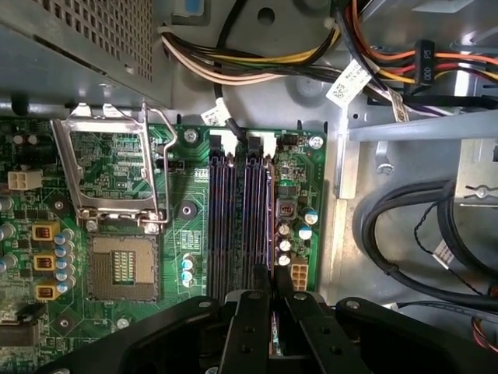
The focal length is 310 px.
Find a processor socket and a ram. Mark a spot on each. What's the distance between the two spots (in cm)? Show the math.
Processor socket: pixel (123, 269), depth ≈ 18.6 cm
Ram: pixel (271, 234), depth ≈ 17.6 cm
Difference across the image ≈ 9.3 cm
Depth difference = 18.6 − 17.6 = 1.0 cm
Straight-line distance = √(difference across the image² + depth difference²) = √(9.3² + 1.0²) = 9.4 cm
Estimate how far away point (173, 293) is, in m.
0.191
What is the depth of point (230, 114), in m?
0.183
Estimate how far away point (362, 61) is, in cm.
13.4
